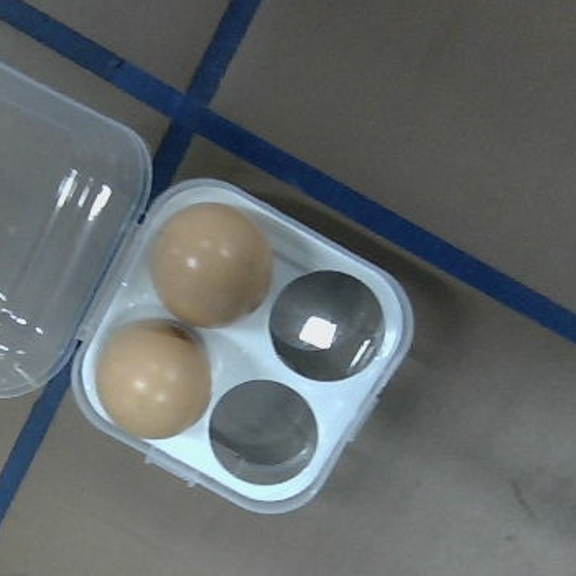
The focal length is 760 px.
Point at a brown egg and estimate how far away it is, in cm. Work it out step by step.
Position in the image: (214, 260)
Opposite edges: (167, 222), (253, 308)
Span in the image = √((253 - 167)² + (308 - 222)²) = 122 px
Physical span ≈ 3.9 cm
Distance = focal length · physical span / span in the image = 760 · 3.9 / 122 = 24.3 cm
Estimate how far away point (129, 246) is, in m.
0.273
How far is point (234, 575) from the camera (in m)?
0.329
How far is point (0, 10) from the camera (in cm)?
28.6
